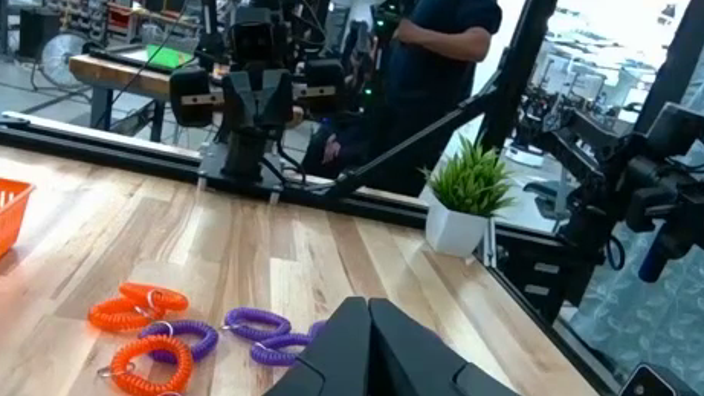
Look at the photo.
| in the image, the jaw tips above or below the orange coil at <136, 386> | above |
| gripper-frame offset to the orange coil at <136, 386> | left: 0.132 m / down: 0.136 m / forward: 0.162 m |
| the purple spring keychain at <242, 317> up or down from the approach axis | down |
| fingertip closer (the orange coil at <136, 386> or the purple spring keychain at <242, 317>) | orange coil |
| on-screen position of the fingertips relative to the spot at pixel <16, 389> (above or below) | above |
